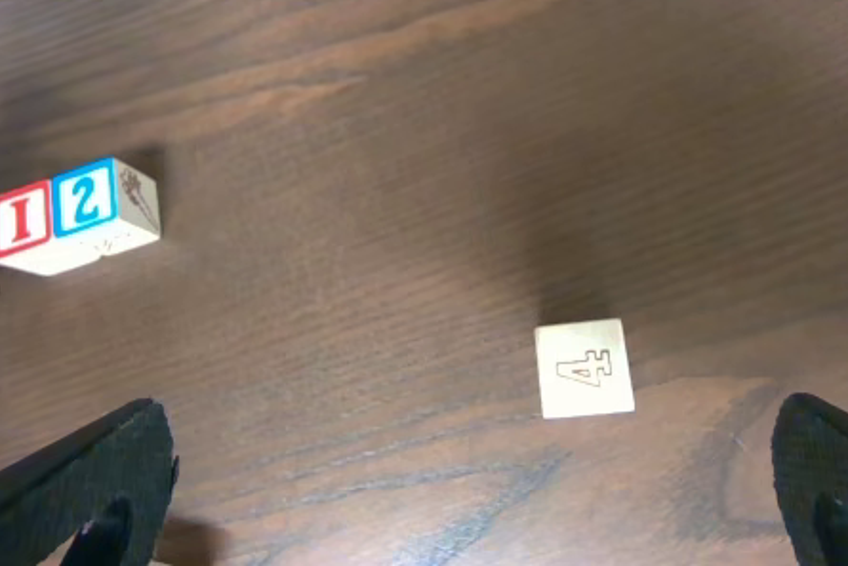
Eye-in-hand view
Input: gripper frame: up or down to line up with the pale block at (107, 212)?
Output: The gripper should go down.
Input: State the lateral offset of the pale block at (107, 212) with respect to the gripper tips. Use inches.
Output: That's 5.8 inches to the left.
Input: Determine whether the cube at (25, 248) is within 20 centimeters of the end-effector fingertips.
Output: No.
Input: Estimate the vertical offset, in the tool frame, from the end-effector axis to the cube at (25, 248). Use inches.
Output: It's 1.8 inches down in the gripper's frame.
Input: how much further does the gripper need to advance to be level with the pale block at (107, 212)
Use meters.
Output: 0.158 meters.
